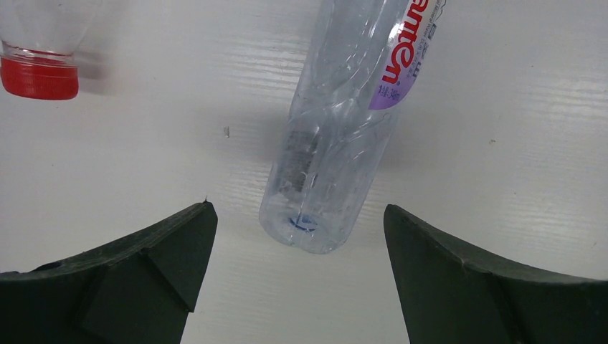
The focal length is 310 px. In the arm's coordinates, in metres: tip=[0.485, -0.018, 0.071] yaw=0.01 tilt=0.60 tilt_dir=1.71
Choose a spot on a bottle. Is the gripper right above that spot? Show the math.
Bottle: at (43, 24)
Going straight down, the gripper lands at: (310, 173)
Error right in the picture ≈ -0.141 m
Error up in the picture ≈ 0.088 m
Picture right, in the arm's axes = (cos(yaw), sin(yaw)) = (cos(0.01), sin(0.01)) = (1.000, 0.010)
Picture up, in the arm's axes = (-sin(yaw), cos(yaw)) = (-0.010, 1.000)
Move = error right × picture right + error up × picture up = -0.141 × (1.000, 0.010) + 0.088 × (-0.010, 1.000) = (-0.142, 0.087) m
Goal = tip + move = (0.485, -0.018) + (-0.142, 0.087) = (0.343, 0.069) m
Length of the move = √((-0.142)² + 0.087²) = 0.167 m
Lined up (within 0.02 m)? 0.167 ≥ 0.02, so no
